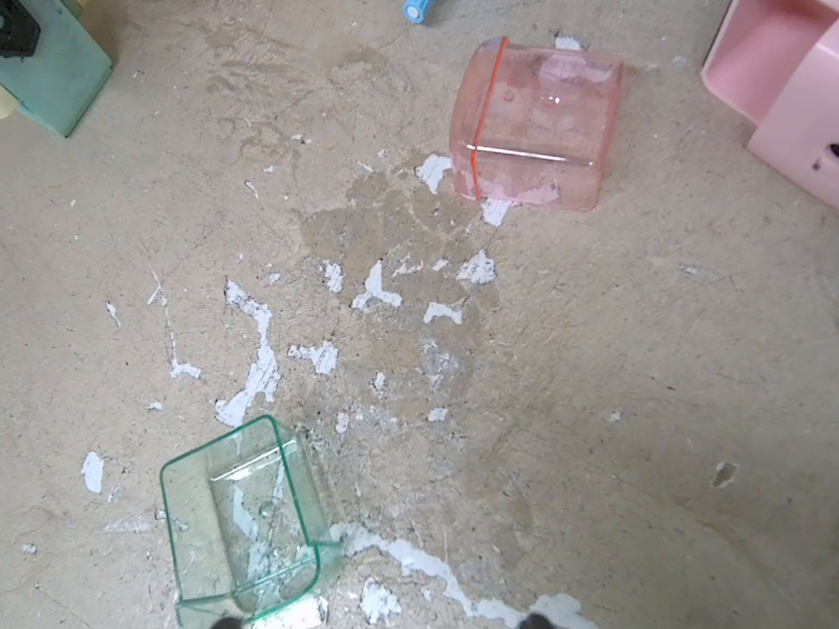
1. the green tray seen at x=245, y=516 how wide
roughly 68 mm
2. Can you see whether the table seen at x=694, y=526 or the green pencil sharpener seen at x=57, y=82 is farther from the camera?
The green pencil sharpener sits farther back.
